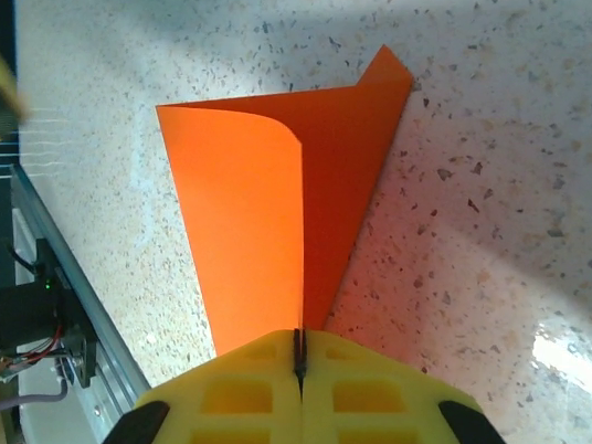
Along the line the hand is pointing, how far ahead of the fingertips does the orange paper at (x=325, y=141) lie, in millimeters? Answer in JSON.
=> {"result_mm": 40}
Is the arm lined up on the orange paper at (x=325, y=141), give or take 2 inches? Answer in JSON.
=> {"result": true}
